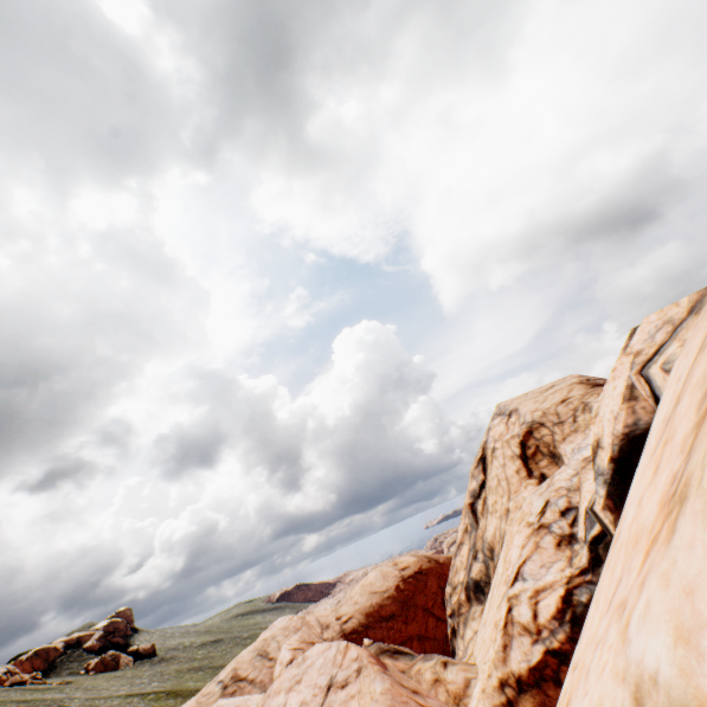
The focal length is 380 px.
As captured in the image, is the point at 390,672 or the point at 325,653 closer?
the point at 390,672

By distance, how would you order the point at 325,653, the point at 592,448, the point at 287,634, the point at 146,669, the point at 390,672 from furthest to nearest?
the point at 146,669 → the point at 287,634 → the point at 325,653 → the point at 390,672 → the point at 592,448

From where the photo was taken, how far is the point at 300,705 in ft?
41.3

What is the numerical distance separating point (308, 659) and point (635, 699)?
1708cm

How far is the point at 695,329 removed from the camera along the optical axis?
4.48m

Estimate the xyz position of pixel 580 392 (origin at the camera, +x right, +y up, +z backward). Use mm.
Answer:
(9650, -1749, -16353)

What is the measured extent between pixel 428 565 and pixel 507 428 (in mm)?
13382

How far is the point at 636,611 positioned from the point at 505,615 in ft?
37.2

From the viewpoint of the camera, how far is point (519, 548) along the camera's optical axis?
1222 cm

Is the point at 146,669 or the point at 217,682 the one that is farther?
the point at 146,669

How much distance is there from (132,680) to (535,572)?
8956cm

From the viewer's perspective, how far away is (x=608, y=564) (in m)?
3.54

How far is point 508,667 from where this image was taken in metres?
9.64

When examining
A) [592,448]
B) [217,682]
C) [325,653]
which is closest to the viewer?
[592,448]

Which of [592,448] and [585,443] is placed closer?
[592,448]

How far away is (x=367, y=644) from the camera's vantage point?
17.1 m

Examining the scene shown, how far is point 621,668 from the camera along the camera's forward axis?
146 cm

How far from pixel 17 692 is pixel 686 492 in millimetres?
89564

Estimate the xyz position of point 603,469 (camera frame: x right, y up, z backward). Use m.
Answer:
(5.81, -2.75, -8.92)

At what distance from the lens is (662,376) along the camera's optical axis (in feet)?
19.6

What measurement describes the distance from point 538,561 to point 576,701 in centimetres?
1074

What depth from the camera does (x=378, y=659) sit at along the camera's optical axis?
13.6m

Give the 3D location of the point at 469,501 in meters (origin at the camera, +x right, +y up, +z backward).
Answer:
(6.06, -7.86, -19.81)
